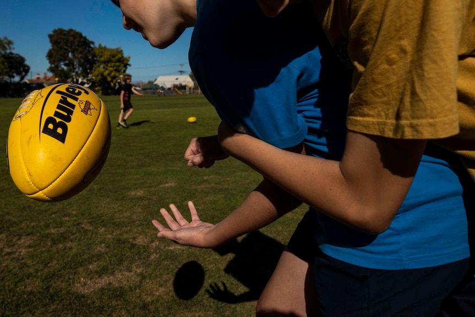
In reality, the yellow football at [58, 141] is 0.189 m wide.
